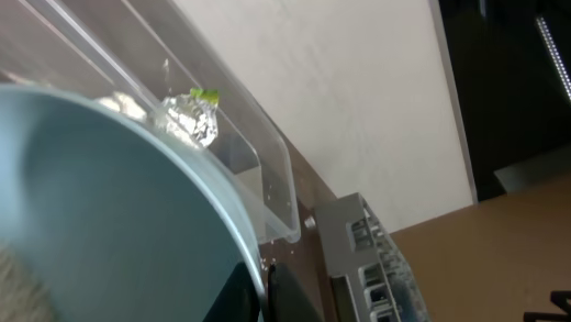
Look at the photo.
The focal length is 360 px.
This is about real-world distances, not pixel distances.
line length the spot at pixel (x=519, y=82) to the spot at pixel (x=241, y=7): 28.2 inches
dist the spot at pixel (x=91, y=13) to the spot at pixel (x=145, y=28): 1.7 inches
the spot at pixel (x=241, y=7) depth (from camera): 22.0 inches
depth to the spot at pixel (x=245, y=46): 24.2 inches
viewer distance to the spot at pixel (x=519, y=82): 34.9 inches
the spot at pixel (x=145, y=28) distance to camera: 11.3 inches
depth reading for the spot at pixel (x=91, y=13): 10.7 inches
